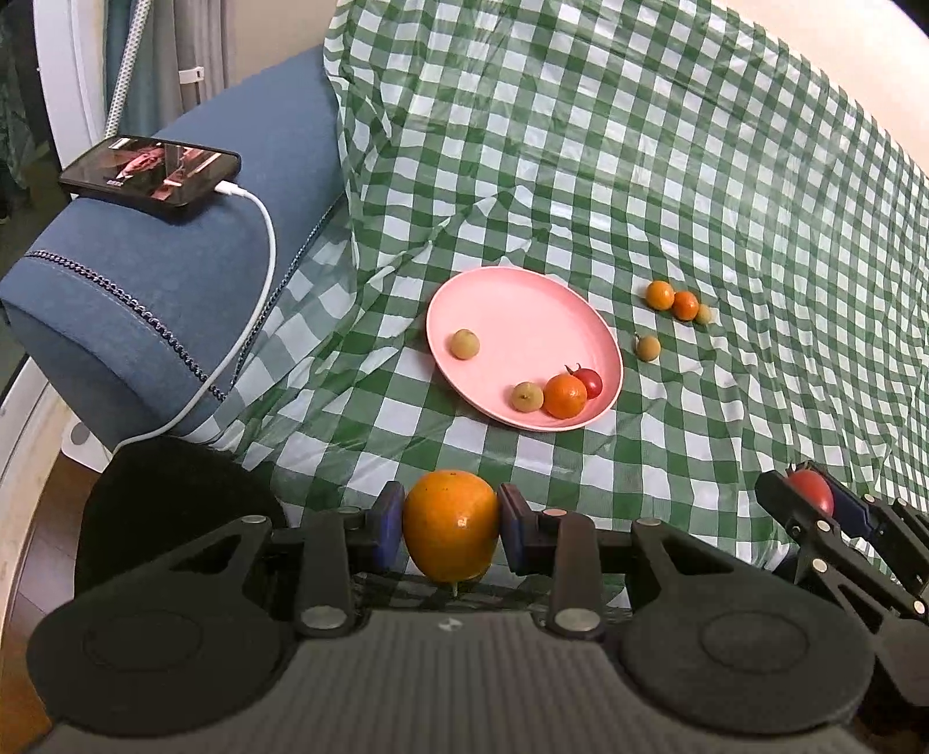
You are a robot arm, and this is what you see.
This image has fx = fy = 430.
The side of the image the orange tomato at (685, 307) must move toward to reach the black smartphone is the left.
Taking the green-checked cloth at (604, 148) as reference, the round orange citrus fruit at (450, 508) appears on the left side in the photo.
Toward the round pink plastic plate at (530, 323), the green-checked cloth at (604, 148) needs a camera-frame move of 0.158 m left, 0.310 m down and 0.137 m back.
